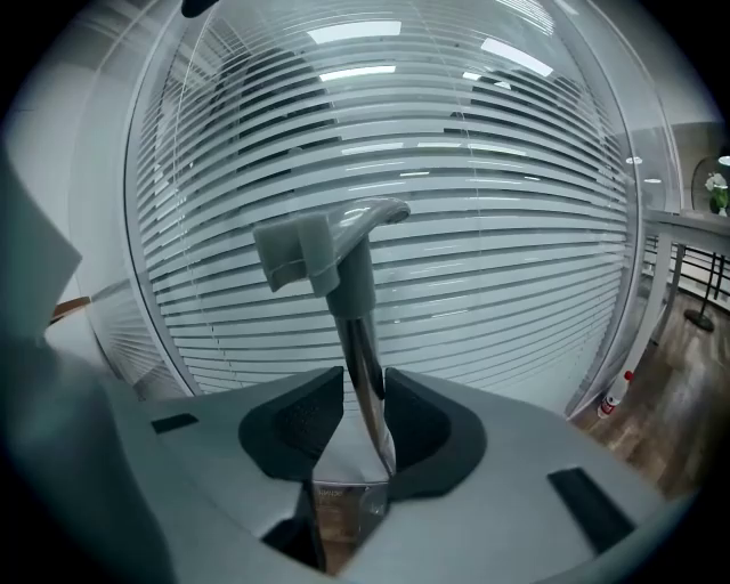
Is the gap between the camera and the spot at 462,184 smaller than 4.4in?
nope
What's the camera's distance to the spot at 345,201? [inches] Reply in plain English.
From the lens, the spot at 345,201 is about 6.2in away.
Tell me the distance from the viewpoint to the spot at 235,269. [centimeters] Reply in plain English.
In camera coordinates, the spot at 235,269 has a depth of 18.1cm.
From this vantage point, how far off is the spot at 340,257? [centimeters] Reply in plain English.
Along the camera's viewing axis, the spot at 340,257 is 6.7cm out.
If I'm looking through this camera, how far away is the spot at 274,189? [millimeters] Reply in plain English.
From the viewpoint of this photo, the spot at 274,189 is 154mm away.
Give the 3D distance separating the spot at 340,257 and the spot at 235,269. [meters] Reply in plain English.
Measured in 3D, the distance from the spot at 340,257 to the spot at 235,269 is 0.189m.
